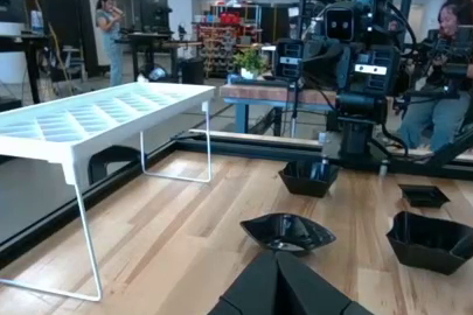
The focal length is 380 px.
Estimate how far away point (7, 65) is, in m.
3.216
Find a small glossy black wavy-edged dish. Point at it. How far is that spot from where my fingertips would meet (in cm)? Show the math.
Where the fingertips would meet: at (281, 274), depth: about 11.0 cm
Small glossy black wavy-edged dish: at (285, 232), depth: about 46.5 cm
Ahead = object depth - fingertip depth = 46.5 - 11.0 = 35.5 cm
Right of the fingertips: about 3.8 cm
Down from the fingertips: about 1.1 cm
Straight-line distance = sqrt(ahead^2 + right^2 + down^2) = sqrt(35.5^2 + 3.8^2 + 1.1^2) = 35.7 cm
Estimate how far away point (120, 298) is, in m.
0.369
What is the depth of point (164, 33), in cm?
398.8
